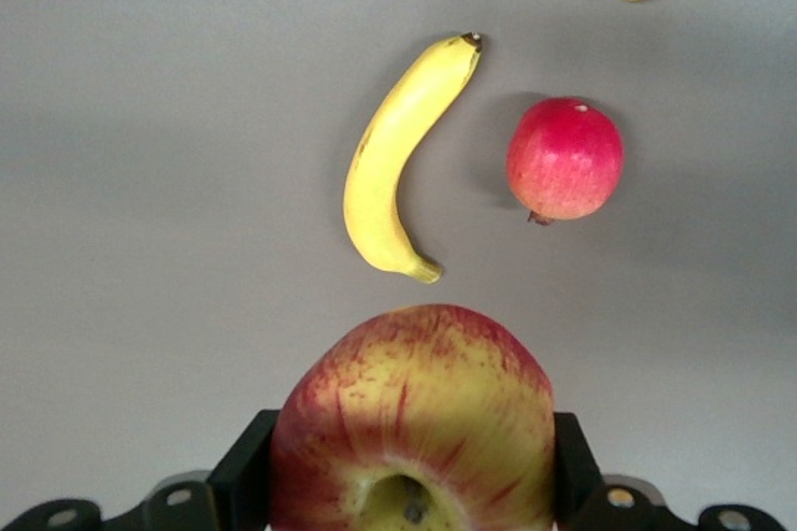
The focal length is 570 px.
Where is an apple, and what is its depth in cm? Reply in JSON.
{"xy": [412, 443], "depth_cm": 11.9}
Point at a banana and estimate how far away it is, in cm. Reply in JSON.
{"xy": [438, 75], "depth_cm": 36.8}
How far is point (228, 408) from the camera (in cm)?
54.4
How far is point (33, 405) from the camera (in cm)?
55.3
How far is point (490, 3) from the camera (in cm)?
38.0
